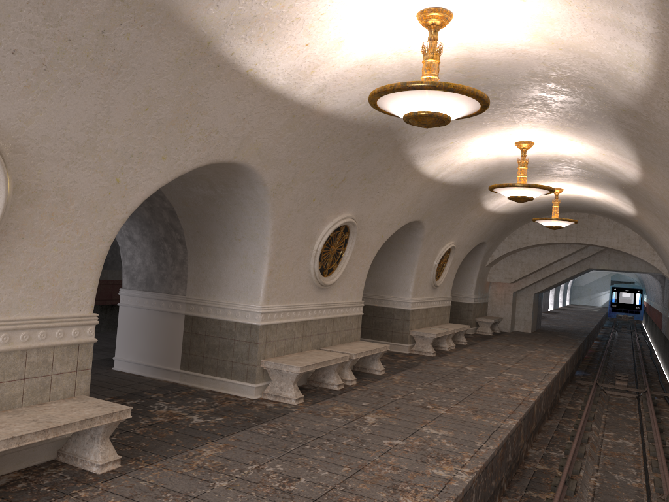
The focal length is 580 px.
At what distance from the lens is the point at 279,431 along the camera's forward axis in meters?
6.27

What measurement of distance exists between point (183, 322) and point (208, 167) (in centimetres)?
265

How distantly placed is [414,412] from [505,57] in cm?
448

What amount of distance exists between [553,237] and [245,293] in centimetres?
1293

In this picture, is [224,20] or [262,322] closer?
[224,20]

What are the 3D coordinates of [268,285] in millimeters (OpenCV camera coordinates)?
(-880, 469, 7768)

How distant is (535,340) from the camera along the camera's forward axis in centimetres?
1801

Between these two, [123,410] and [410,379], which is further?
[410,379]

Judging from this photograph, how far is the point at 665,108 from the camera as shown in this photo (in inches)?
198

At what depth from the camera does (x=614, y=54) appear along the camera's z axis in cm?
460

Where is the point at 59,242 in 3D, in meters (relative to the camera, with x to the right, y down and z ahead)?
(-2.28, -0.07, 4.81)

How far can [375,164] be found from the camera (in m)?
8.35

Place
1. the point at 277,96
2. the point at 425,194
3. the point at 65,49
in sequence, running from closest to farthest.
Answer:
the point at 65,49 < the point at 277,96 < the point at 425,194

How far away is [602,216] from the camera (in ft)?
56.9

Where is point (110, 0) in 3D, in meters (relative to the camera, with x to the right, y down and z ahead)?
(-1.48, -1.66, 3.83)

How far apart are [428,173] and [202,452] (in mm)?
6127

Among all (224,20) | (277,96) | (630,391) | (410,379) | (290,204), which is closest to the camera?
(224,20)

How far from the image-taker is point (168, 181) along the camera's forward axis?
5559mm

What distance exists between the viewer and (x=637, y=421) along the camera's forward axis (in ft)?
42.8

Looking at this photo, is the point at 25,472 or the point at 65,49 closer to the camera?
the point at 65,49

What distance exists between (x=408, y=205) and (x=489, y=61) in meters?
4.85

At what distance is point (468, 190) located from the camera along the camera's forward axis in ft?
39.0

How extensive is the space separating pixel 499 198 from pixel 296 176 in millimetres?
7733
